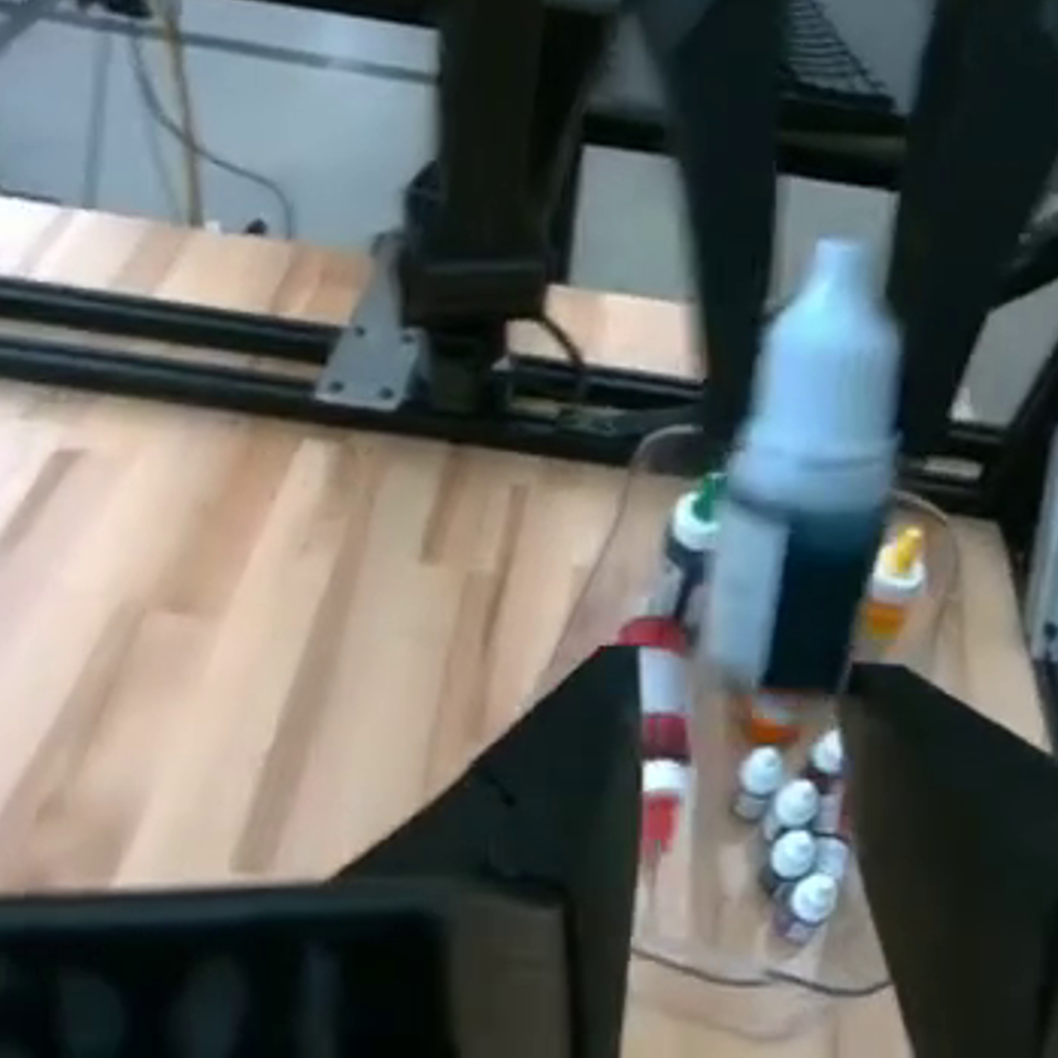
How far should the jaws open to grab the bottle near (x=813, y=462)? Report lengths in cm. Tell me briefly.
=> 1.6 cm wide.
please estimate depth for the bottle near (x=813, y=462)
Report lengths in cm. Tell me briefly.
=> I'd estimate 9.4 cm.
